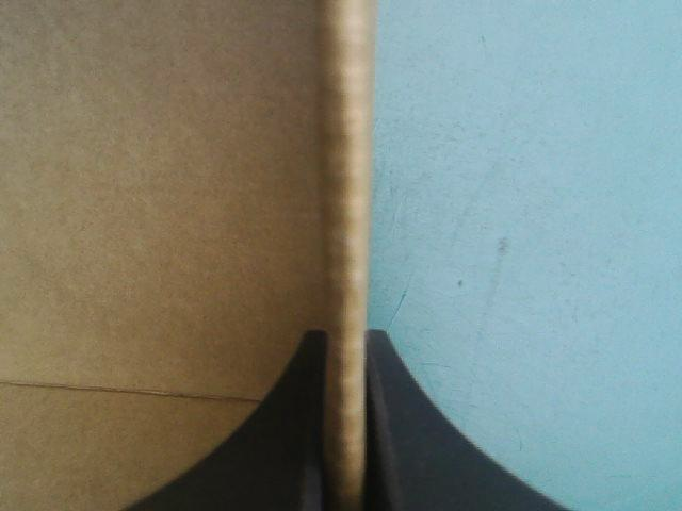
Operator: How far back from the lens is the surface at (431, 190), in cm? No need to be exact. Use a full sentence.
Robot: From the viewpoint of this photo, the surface at (431, 190) is 36 cm away.
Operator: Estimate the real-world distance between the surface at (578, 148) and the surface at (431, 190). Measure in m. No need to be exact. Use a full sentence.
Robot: The estimated distance from the surface at (431, 190) to the surface at (578, 148) is 0.10 m.
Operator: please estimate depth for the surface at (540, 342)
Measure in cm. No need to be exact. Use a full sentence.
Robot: The distance from the camera to the surface at (540, 342) is 34 cm.
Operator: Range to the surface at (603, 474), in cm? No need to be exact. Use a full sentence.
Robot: From the lens, the surface at (603, 474) is about 33 cm away.
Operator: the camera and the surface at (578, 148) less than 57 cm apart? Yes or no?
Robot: Yes
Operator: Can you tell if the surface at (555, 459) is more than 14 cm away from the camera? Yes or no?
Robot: Yes
